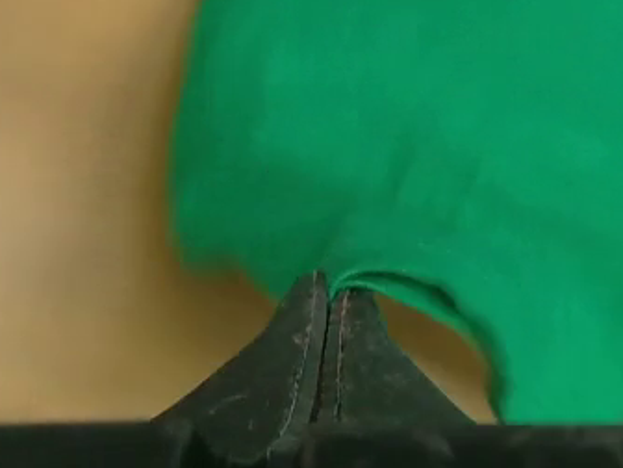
Q1. What's the camera's distance to the spot at 60,151 in centimeters?
A1. Roughly 31.1 cm.

Q2. Length of the straight line joining the spot at 282,338 and the spot at 177,140 in centimeters?
A2. Roughly 22.7 cm.

Q3. what is distance between the spot at 334,385 and the spot at 82,242
(in centimeters)
A3. roughly 24.1 cm

Q4. what depth is the spot at 82,242 at
(in centimeters)
A4. Roughly 30.9 cm.

Q5. what is distance between the spot at 141,285 and the spot at 60,151
(in centimeters)
A5. Best guess: 6.6 cm.

Q6. Say whether the spot at 479,65 sits closer to the lens than the spot at 334,385 does.
A6. No

